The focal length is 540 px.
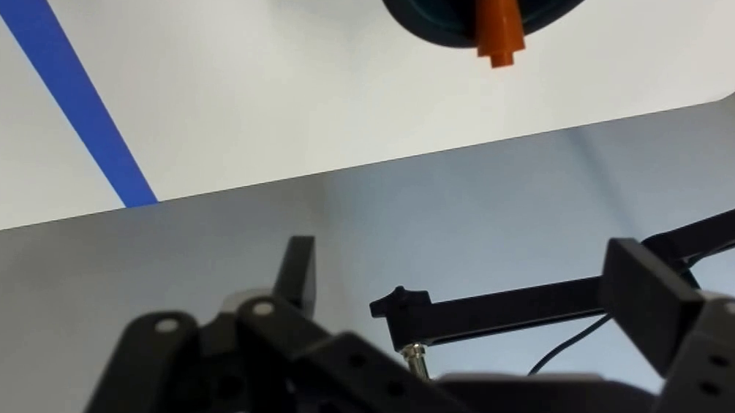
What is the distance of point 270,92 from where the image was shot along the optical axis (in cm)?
33.7

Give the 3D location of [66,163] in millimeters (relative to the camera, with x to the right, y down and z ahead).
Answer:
(-197, -28, 345)

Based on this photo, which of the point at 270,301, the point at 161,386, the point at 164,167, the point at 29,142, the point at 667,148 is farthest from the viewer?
the point at 667,148

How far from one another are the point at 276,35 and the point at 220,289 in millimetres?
865

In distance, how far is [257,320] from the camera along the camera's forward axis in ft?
0.362

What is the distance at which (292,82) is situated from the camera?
0.335 m

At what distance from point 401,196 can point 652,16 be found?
84.4 centimetres

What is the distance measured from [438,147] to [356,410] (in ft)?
1.181

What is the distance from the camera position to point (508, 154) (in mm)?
1261

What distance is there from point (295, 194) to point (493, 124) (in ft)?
2.646

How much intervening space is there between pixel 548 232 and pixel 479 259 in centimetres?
17.2

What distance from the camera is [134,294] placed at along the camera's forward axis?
1.074 metres

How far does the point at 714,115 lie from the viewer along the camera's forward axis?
1.367 metres

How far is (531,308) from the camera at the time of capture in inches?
15.37

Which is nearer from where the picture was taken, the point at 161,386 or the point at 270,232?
the point at 161,386

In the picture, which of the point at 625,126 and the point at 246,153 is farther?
the point at 625,126

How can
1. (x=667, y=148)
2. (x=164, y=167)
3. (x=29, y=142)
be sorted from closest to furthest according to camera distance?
(x=29, y=142)
(x=164, y=167)
(x=667, y=148)

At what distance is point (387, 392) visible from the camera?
0.084m

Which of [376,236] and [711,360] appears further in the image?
[376,236]

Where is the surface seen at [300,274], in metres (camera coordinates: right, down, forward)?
(-0.016, 0.017, 0.130)

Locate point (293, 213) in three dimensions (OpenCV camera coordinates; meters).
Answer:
(-0.161, 0.014, 1.164)

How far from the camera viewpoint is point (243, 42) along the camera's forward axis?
0.301 metres

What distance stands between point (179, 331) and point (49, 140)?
0.281 meters
